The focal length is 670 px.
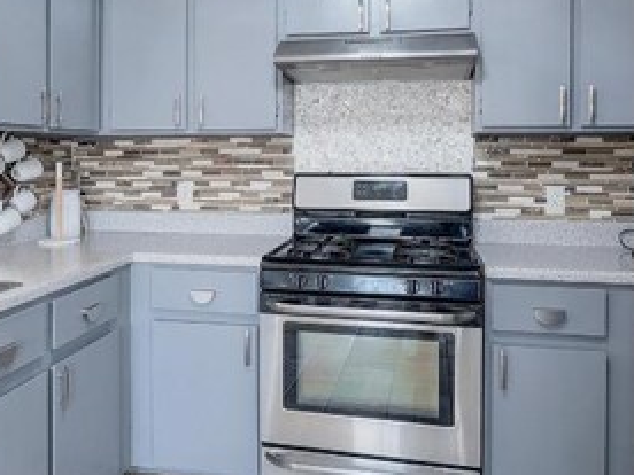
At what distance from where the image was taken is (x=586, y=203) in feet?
9.19

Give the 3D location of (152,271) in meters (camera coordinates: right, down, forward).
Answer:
(-0.62, 0.13, 2.50)

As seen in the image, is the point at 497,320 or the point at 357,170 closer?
the point at 497,320

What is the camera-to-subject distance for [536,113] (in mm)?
2570

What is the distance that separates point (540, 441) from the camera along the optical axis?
2323mm

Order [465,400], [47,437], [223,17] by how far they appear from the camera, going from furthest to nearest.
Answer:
[223,17] > [465,400] > [47,437]

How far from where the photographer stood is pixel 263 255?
96.0 inches

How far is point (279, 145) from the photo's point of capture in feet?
9.81

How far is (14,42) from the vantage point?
7.29 feet

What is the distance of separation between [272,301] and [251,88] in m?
0.92

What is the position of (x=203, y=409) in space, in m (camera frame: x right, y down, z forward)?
(-0.43, 0.64, 2.52)

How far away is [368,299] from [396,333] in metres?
0.14

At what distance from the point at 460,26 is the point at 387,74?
0.35 m

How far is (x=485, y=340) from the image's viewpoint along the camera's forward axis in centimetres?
231

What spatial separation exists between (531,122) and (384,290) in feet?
2.92

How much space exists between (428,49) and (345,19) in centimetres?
41

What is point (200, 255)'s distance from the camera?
8.13 ft

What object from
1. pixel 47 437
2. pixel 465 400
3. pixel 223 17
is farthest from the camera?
pixel 223 17

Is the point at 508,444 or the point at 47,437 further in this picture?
the point at 508,444

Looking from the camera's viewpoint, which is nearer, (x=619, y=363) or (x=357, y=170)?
(x=619, y=363)

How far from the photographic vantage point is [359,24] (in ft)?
8.61

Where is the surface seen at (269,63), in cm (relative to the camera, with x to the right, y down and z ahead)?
(-20, -71, 271)

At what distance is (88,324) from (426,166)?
1521mm
